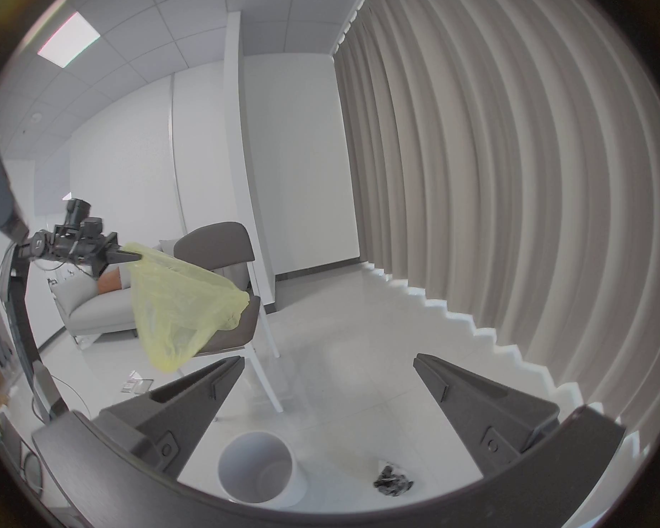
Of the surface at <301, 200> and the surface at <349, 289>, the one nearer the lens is the surface at <349, 289>.
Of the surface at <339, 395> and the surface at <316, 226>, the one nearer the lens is the surface at <339, 395>.
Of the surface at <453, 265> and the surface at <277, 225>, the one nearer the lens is the surface at <453, 265>.
